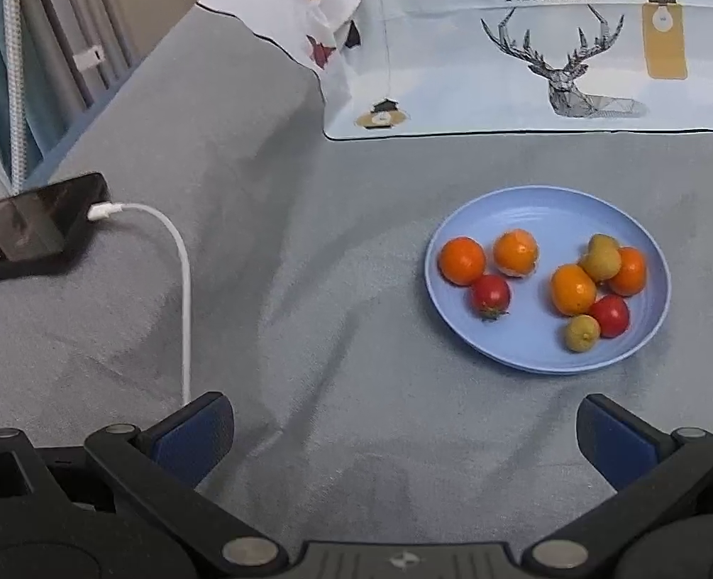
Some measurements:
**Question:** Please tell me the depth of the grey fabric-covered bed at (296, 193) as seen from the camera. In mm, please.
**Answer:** 494 mm

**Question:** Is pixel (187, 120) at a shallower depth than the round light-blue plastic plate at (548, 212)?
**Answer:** yes

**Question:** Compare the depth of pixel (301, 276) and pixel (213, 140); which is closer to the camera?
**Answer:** pixel (213, 140)

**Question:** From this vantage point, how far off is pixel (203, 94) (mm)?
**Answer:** 411 mm

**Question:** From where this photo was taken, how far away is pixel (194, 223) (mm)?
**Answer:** 338 mm

